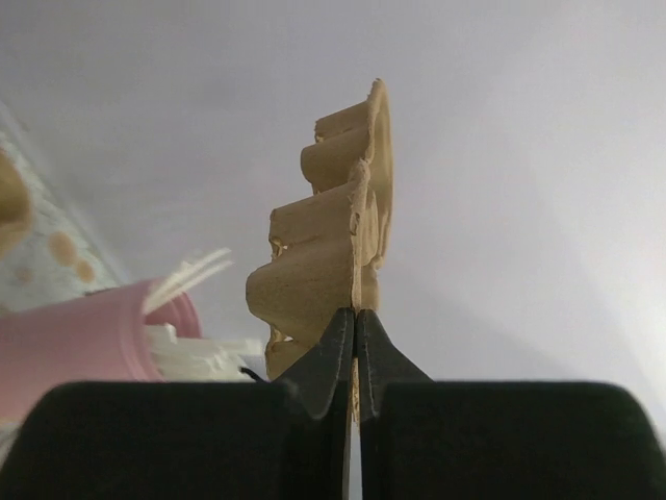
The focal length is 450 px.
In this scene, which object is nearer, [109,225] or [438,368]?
[109,225]

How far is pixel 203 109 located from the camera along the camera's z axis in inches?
20.00

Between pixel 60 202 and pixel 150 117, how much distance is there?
0.16 meters

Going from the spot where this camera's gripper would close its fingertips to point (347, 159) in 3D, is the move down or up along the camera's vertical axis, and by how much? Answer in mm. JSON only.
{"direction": "up", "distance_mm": 59}

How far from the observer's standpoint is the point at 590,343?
0.76 m

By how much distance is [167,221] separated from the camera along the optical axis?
592mm

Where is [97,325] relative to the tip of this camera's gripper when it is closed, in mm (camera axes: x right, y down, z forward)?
(-208, 44, 242)

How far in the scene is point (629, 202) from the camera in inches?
23.31

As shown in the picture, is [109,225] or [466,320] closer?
[109,225]

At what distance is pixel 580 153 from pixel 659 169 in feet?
0.41

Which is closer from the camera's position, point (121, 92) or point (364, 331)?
point (364, 331)

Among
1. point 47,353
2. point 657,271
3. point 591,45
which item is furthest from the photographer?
point 657,271

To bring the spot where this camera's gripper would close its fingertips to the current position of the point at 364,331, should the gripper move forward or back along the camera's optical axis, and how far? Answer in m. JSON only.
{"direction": "back", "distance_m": 0.034}

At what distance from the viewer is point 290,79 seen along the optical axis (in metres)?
0.49

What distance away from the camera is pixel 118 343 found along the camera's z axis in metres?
0.38

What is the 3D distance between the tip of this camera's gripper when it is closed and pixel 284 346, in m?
0.04

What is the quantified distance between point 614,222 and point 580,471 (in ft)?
2.29

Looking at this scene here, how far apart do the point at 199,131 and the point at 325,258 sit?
415mm

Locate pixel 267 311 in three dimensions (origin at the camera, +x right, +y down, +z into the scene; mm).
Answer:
(-24, 24, 172)

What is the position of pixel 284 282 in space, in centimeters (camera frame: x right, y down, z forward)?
(-1.7, 1.2, 16.6)

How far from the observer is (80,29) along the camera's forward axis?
0.46 meters

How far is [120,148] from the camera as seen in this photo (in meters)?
0.53

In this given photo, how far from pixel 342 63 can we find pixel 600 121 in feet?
1.05

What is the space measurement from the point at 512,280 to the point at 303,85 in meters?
0.42

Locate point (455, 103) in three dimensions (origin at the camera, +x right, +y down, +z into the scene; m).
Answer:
(0.141, -0.168, 0.506)

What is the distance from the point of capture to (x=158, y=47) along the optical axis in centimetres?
47.0

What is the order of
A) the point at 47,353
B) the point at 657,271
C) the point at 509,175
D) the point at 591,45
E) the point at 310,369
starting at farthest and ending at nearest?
the point at 657,271
the point at 509,175
the point at 591,45
the point at 47,353
the point at 310,369
